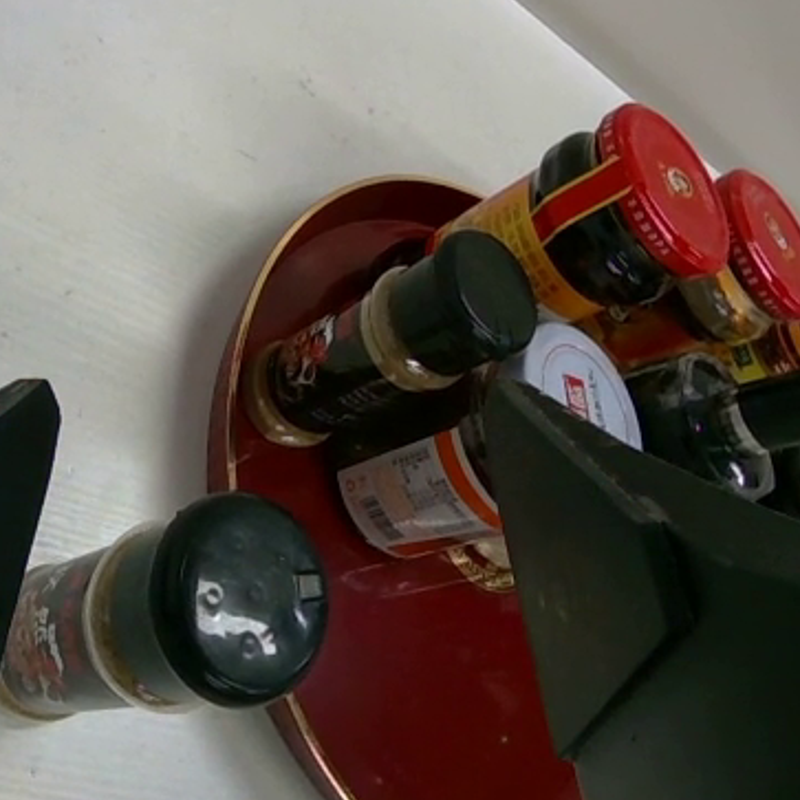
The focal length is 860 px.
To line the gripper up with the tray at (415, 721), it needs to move 0.05m to the right.
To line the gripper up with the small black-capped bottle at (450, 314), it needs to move 0.05m to the right.
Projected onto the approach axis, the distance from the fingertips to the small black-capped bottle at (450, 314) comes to 0.07m.
